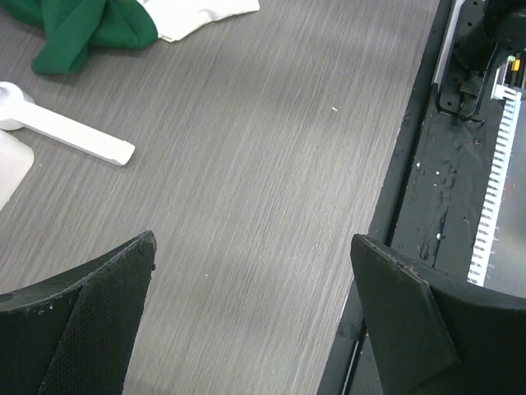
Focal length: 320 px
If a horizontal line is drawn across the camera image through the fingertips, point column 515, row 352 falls below it.
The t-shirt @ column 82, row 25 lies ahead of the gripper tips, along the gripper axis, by 351 mm.
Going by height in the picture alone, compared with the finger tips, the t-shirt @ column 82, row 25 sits higher.
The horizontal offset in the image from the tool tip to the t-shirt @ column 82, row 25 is 225 mm to the left.
